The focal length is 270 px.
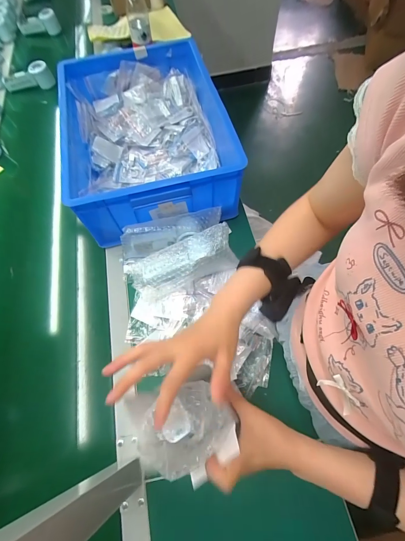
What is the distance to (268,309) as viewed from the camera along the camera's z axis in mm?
370

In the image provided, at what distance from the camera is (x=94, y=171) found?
67.9 cm

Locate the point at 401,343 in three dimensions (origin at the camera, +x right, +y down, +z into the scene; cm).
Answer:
(13.5, 4.9, 18.6)

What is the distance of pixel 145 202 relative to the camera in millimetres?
509

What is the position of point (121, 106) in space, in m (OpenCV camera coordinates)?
(-0.205, -0.416, 0.696)

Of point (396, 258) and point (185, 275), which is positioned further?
point (185, 275)

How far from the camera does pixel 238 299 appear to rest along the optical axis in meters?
0.317

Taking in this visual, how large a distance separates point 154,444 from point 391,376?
205 millimetres

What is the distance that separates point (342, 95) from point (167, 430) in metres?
2.529

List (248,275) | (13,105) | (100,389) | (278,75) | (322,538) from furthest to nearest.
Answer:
(278,75) > (13,105) > (100,389) > (322,538) > (248,275)

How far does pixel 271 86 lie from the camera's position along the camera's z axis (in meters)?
2.130

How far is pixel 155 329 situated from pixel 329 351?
327mm

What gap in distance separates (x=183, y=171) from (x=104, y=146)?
208mm

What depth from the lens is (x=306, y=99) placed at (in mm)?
2026

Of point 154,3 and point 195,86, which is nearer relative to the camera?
point 195,86

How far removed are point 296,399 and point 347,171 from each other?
381mm

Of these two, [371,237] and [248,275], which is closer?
[371,237]

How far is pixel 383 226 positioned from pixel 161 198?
39.2cm

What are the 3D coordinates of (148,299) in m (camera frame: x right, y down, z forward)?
(-0.107, 0.058, 0.539)

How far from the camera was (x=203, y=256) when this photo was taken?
514mm

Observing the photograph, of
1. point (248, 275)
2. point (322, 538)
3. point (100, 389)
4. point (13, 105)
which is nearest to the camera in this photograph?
point (248, 275)

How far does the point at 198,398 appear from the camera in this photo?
0.922 ft

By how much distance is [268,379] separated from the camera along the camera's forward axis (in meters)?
0.480
